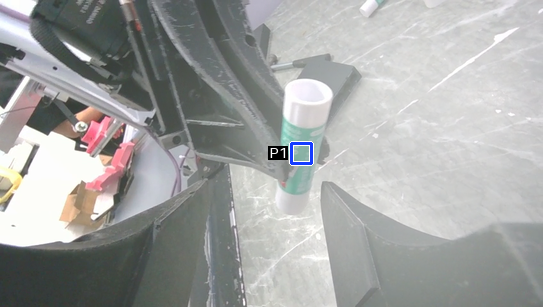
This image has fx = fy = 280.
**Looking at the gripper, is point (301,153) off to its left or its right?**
Right

